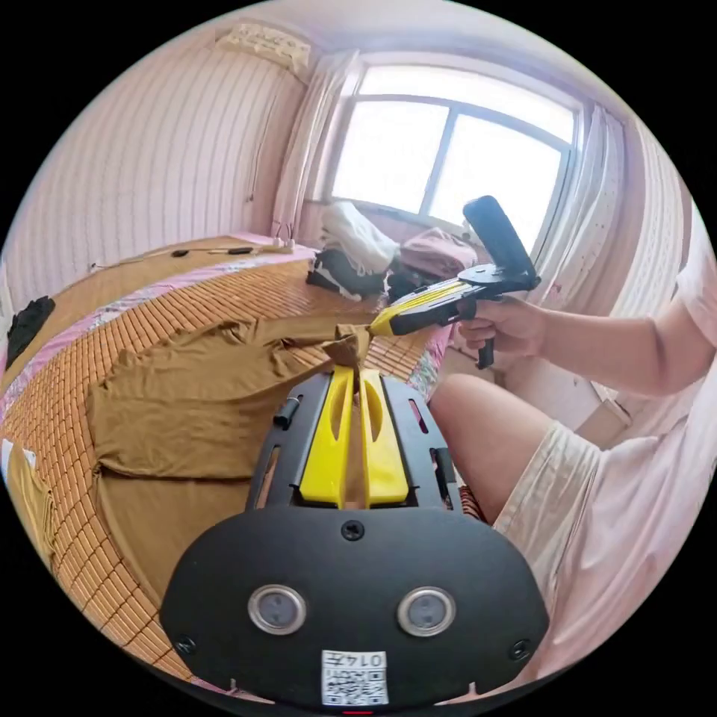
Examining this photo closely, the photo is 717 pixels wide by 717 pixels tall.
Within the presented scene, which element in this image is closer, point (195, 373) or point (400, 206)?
point (195, 373)

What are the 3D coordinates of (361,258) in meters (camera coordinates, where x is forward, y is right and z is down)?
(0.639, -0.003, -0.355)

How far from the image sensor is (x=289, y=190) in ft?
4.609

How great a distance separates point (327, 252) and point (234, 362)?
511 mm

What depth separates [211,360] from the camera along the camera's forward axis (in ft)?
1.208

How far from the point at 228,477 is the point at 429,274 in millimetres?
754

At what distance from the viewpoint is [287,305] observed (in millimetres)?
610

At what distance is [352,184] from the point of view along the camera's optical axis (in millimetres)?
1480

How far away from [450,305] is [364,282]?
1.944 ft

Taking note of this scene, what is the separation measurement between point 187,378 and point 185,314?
10.89 inches

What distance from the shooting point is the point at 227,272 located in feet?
2.435

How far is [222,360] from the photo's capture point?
0.377 m

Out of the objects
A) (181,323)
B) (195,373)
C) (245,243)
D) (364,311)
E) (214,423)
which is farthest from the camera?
(245,243)

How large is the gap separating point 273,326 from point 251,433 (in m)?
0.317

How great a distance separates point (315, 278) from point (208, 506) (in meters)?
0.784

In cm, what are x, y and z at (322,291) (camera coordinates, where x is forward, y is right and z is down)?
(74.5, -14.7, -27.6)

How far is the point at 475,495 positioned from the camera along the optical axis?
27.0 cm

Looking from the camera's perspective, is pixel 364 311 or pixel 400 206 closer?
pixel 364 311

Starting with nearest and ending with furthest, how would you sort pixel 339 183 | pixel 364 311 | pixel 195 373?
pixel 195 373 → pixel 364 311 → pixel 339 183

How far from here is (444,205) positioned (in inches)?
50.40

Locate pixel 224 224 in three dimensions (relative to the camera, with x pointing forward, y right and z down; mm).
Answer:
(1349, -1201, -1236)

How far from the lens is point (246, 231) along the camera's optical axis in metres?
1.579

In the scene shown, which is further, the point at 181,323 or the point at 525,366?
the point at 525,366
